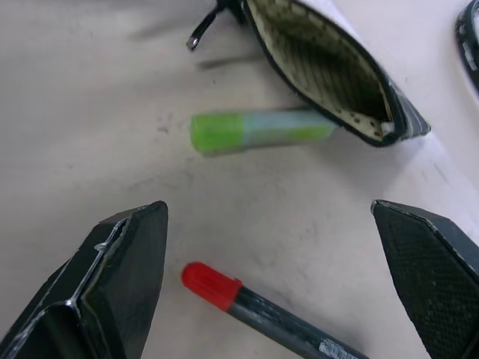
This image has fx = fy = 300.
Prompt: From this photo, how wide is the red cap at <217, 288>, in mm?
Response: The breadth of the red cap at <217, 288> is about 14 millimeters.

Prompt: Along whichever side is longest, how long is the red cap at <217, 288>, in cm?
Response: The span of the red cap at <217, 288> along its longest direction is 2.9 centimeters.

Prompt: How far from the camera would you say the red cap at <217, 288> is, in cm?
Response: Relative to the camera, the red cap at <217, 288> sits at a depth of 14.3 centimeters.

